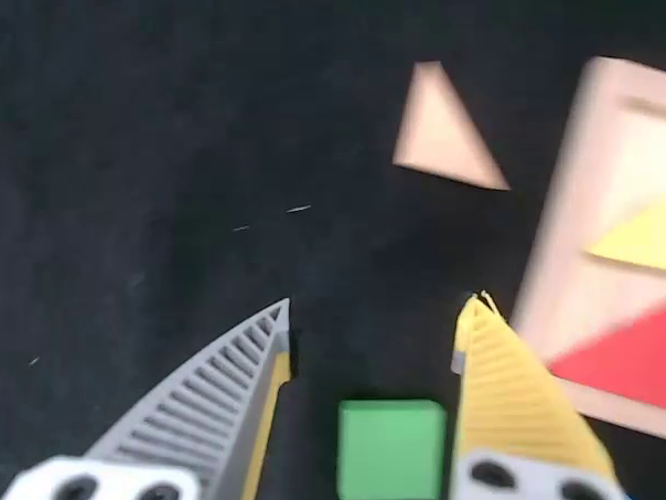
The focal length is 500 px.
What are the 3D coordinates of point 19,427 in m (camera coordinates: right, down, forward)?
(-0.115, 0.065, 0.183)

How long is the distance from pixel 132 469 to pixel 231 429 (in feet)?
0.05

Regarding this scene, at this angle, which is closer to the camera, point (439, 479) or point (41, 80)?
point (41, 80)

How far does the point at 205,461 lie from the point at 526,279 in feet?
0.44

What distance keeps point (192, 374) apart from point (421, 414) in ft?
0.34

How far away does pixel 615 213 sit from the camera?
17.5 cm

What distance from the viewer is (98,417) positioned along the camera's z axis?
0.597ft

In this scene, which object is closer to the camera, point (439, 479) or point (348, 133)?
point (348, 133)

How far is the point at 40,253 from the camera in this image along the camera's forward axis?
0.564ft

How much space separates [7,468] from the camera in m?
0.18

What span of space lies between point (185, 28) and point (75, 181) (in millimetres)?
63

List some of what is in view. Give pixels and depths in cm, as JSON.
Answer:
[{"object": "green square", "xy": [390, 448], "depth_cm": 17.7}, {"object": "tray", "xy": [598, 201], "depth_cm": 17.4}, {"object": "tan triangle", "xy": [443, 135], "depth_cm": 16.9}]

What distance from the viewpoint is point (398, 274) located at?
6.97 inches

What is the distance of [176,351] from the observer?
0.18 metres

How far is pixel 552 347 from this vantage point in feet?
0.60

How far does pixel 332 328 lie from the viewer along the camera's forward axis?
18.0 centimetres

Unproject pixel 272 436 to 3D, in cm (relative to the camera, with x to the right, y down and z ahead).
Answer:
(-2.2, 6.8, 18.5)
